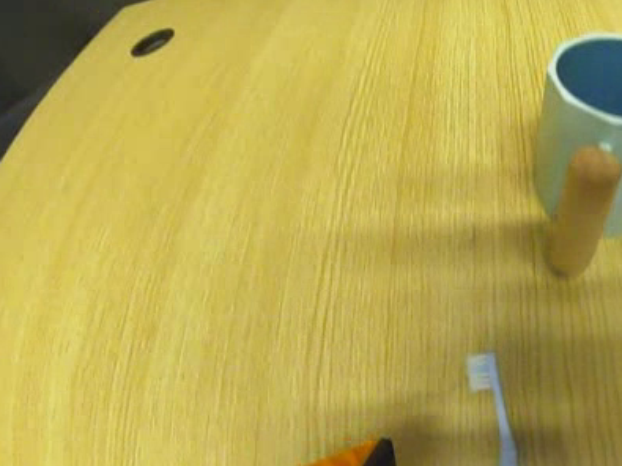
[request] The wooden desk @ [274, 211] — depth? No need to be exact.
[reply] Roughly 30 centimetres.
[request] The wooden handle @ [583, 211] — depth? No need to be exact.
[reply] Roughly 18 centimetres.
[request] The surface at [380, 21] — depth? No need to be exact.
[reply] Roughly 41 centimetres.
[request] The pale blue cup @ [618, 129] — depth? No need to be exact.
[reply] Roughly 16 centimetres.
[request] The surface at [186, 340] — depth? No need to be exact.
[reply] Roughly 27 centimetres.
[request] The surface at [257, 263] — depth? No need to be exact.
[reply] Roughly 28 centimetres.
